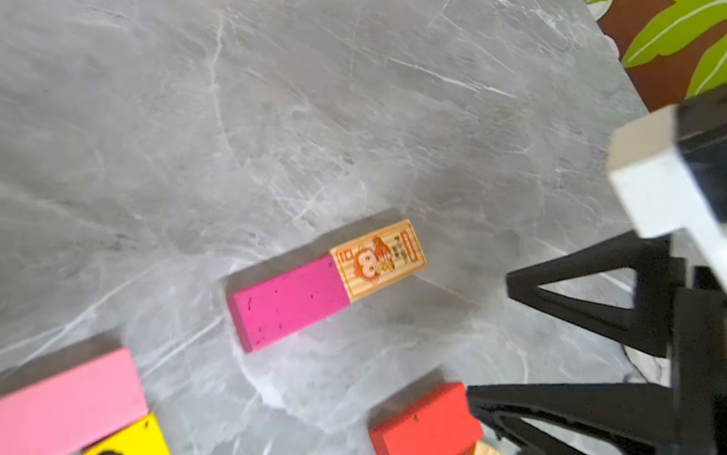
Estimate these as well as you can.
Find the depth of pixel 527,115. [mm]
Somewhere near 416 millimeters.

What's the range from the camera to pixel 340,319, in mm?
Somewhere near 279 millimeters.

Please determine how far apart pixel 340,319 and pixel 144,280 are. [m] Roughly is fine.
roughly 0.11 meters

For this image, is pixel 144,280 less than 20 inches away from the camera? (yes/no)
yes

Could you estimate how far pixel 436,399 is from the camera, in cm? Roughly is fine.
Its depth is about 28 centimeters.

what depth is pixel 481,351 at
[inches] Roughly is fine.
13 inches, roughly.

